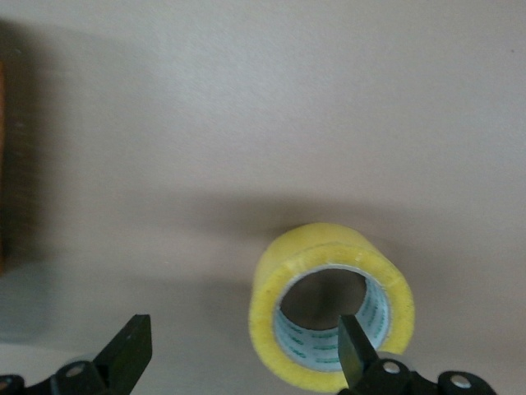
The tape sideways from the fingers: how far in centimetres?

right: 3.4

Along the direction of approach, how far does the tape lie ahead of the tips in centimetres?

4.5

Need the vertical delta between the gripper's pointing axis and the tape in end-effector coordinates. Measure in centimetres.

down: 4.5

